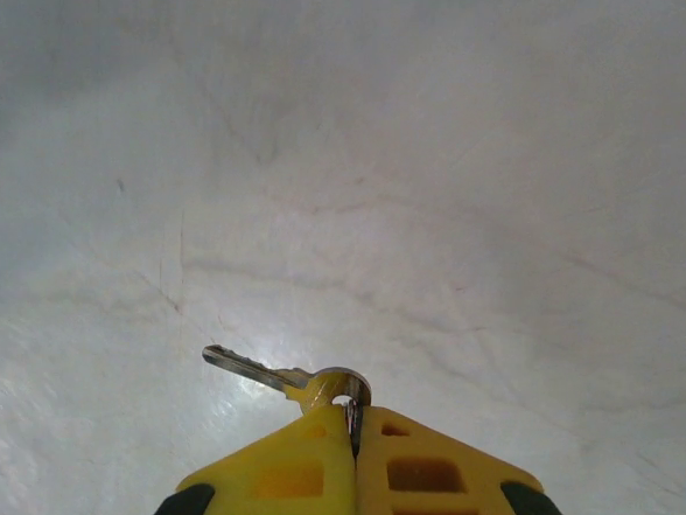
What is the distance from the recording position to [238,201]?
17.4 cm

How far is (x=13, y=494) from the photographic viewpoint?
21.7 centimetres

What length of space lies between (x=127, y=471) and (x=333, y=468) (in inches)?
6.76

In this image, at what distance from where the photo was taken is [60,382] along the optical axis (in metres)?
0.204

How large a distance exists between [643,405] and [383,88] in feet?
0.438

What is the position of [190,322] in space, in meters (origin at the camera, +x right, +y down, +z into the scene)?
(-0.061, 0.026, 0.183)

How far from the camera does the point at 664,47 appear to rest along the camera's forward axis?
13.3 cm

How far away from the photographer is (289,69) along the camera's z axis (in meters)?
0.164

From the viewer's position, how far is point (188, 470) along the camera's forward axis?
7.47 inches

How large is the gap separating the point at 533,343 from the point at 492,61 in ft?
0.304

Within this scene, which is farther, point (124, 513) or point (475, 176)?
point (124, 513)

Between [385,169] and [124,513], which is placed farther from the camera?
[124,513]

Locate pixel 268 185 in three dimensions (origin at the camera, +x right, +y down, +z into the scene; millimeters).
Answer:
(-27, -27, 170)

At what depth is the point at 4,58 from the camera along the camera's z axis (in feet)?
0.645

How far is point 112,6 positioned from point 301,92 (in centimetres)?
8.8

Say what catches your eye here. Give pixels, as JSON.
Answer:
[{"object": "thin silvery metal key", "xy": [246, 364]}]

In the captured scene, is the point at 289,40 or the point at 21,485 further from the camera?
the point at 21,485

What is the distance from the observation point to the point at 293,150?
0.166 m
